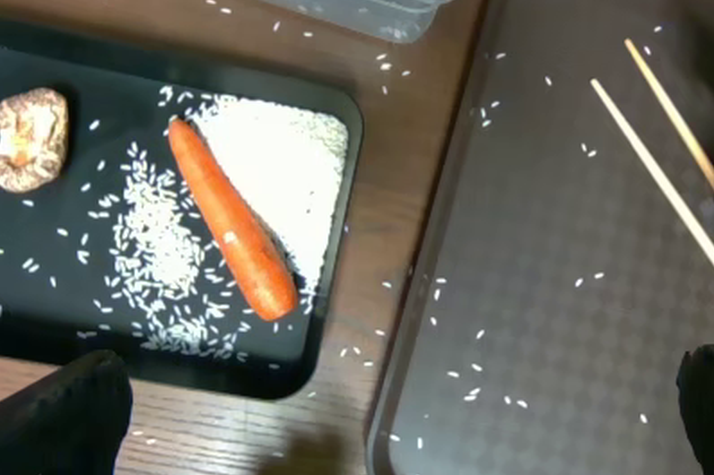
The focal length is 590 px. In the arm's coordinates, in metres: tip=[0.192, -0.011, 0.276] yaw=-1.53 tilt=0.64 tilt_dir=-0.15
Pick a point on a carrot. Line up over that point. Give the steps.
Carrot: pixel (252, 255)
Where the gripper would land: (342, 298)
Error right in the picture: about -0.055 m
Error up in the picture: about 0.026 m
Picture right, in the arm's axes = (cos(yaw), sin(yaw)) = (cos(-1.53), sin(-1.53)) = (0.041, -0.999)
Picture up, in the arm's axes = (-sin(yaw), cos(yaw)) = (0.999, 0.041)
Move = error right * picture right + error up * picture up = -0.055 * (0.041, -0.999) + 0.026 * (0.999, 0.041) = (0.024, 0.056) m
Target = tip + move = (0.192, -0.011) + (0.024, 0.056) = (0.216, 0.045) m
Distance to move = sqrt(0.024^2 + 0.056^2) = 0.061 m
Lined up before the move (within 0.02 m)? 0.061 >= 0.02, so no
